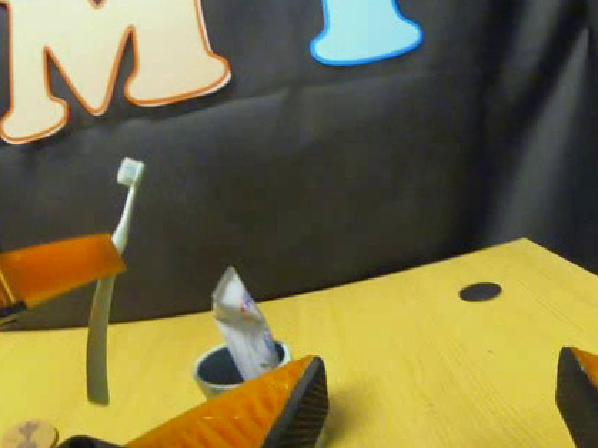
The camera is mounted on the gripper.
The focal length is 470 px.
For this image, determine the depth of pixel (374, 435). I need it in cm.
31.7
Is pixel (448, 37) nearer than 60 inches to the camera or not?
yes
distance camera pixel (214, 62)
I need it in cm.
60.6
